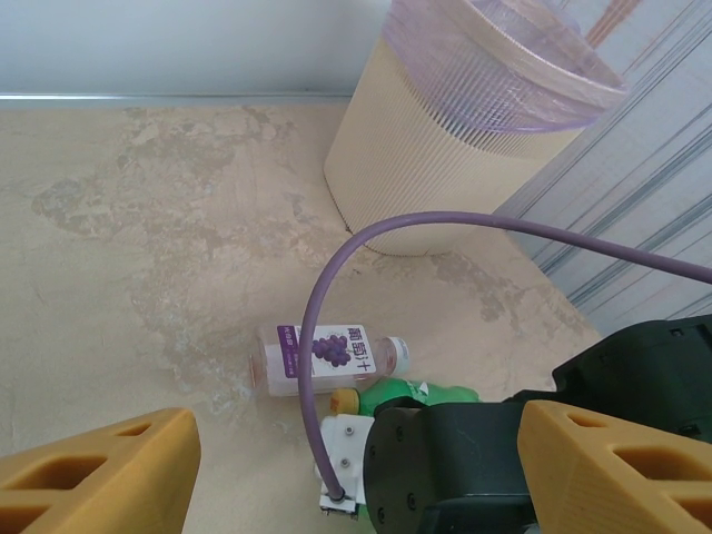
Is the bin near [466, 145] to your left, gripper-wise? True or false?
false
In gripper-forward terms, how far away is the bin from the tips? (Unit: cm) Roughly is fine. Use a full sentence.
Along the tool axis, the bin sits beyond the tool tip by 38 cm.
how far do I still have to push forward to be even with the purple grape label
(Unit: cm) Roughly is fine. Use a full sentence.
Measured along the approach axis, the fingertips are short of the purple grape label by 25 cm.
